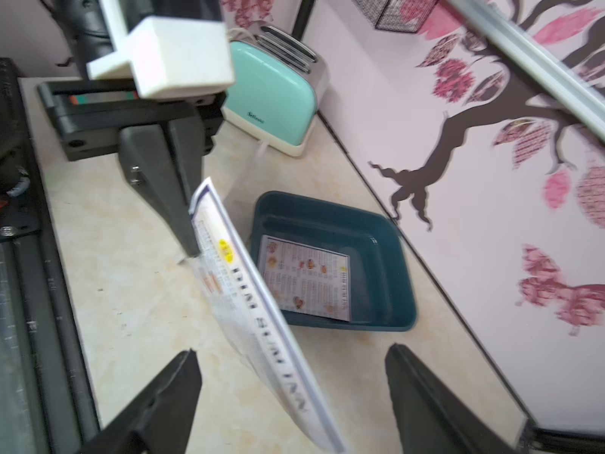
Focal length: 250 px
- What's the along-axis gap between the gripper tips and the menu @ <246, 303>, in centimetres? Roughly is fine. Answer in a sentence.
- The approach depth from the fingertips to the menu @ <246, 303> is about 5 cm.
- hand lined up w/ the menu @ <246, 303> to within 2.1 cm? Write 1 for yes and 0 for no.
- 0
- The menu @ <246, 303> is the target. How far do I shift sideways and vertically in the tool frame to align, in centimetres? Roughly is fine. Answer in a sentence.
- The sideways and vertical offset from the gripper's axis to the menu @ <246, 303> is 3 cm left and 2 cm down.
